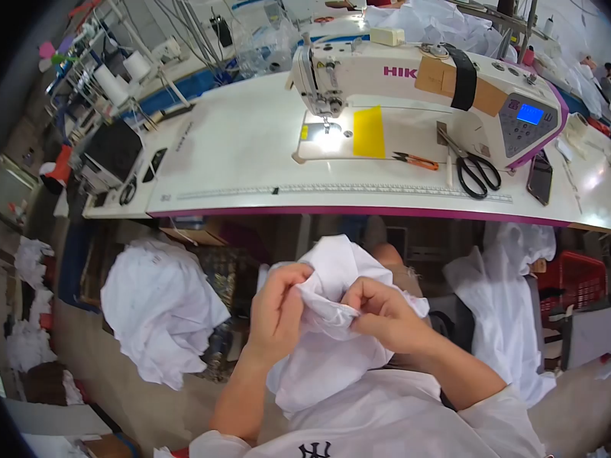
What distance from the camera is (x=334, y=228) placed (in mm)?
1191

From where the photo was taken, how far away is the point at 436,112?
1.567 ft

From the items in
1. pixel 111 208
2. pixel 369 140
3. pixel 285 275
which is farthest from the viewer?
pixel 111 208

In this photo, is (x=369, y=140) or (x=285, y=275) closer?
(x=285, y=275)

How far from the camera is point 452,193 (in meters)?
0.403

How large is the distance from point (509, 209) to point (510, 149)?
132 mm

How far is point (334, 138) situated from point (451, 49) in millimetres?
335

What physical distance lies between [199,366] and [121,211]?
2.024 feet

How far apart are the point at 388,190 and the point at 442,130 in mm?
231

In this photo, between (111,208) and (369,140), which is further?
(111,208)

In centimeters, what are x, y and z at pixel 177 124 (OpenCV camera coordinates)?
(-48.9, -39.4, 72.7)

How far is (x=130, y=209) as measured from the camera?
0.643 meters

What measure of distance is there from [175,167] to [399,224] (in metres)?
0.944

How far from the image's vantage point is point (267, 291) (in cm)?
27.1

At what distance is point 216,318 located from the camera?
71.8 centimetres

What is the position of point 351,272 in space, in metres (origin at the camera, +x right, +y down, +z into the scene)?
(0.064, 0.061, 0.324)

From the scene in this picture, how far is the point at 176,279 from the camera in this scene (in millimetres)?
716

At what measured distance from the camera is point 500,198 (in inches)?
14.58

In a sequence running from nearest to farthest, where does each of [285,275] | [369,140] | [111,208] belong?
[285,275], [369,140], [111,208]

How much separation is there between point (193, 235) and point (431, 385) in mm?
844

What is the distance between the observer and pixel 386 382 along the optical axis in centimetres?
34.8

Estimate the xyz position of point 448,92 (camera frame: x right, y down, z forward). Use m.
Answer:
(0.238, -0.238, 0.296)

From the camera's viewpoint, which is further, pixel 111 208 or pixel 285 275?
pixel 111 208
